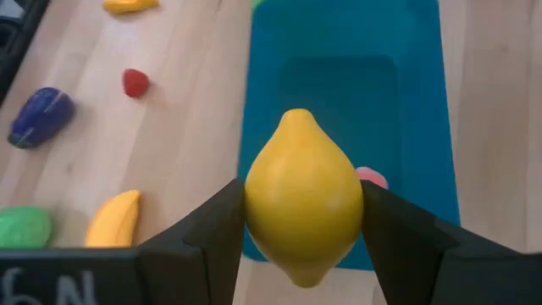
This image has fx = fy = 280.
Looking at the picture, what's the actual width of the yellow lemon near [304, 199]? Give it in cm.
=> ~4.5 centimetres.
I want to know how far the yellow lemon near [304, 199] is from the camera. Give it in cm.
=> ~8.7 centimetres.
